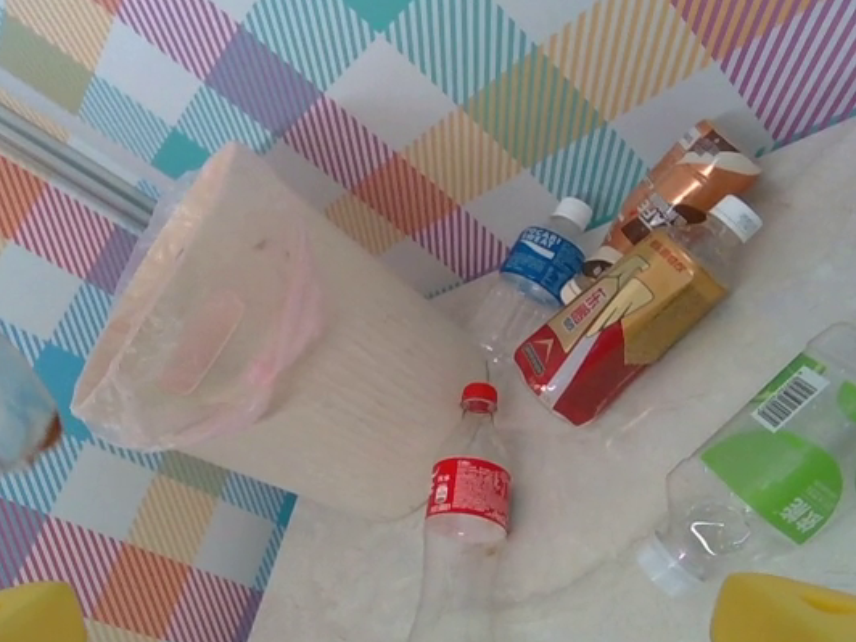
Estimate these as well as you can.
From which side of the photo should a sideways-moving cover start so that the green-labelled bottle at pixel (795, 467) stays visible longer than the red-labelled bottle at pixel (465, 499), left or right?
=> left
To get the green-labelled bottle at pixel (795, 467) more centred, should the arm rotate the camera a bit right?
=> yes
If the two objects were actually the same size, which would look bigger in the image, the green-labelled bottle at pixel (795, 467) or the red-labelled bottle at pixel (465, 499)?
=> the green-labelled bottle
